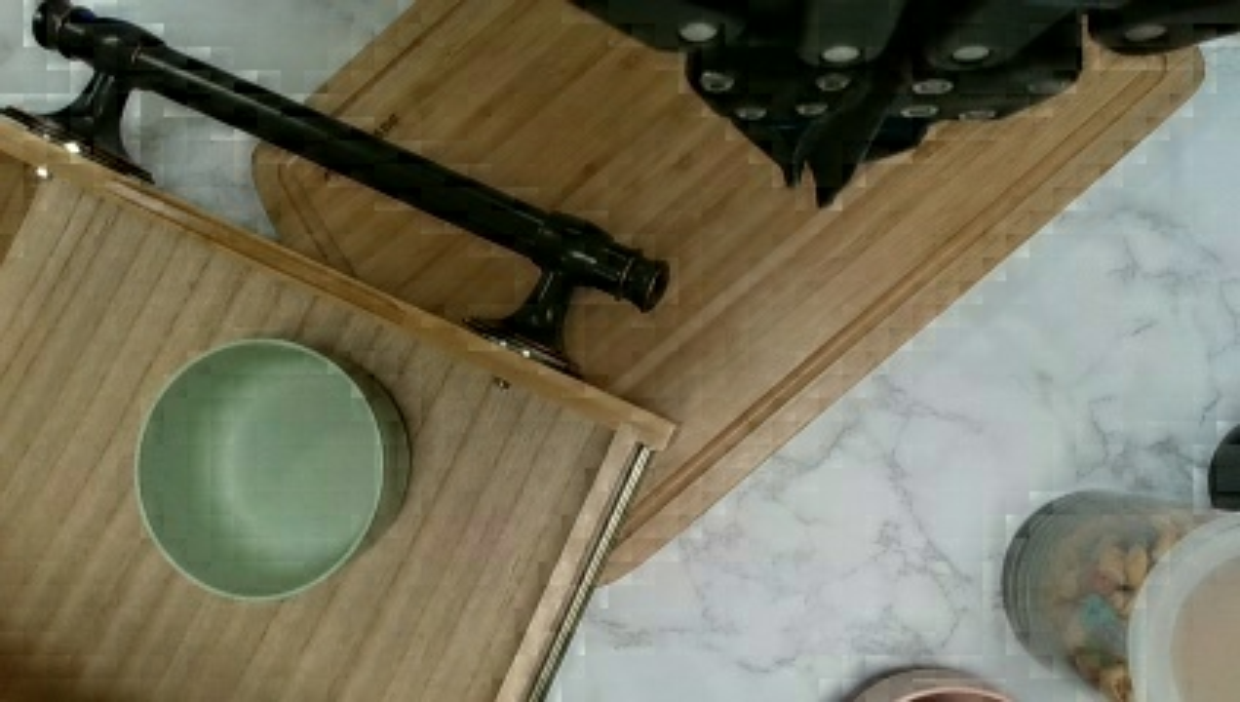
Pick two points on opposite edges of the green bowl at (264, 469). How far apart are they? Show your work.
Physical size ≈ 11.4 cm
Edge pixels: (172, 560), (360, 372)
Apparent size = √((360 − 172)² + (560 − 372)²) = 266 px
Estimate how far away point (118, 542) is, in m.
0.453
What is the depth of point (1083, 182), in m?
0.453
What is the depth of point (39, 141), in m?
0.383
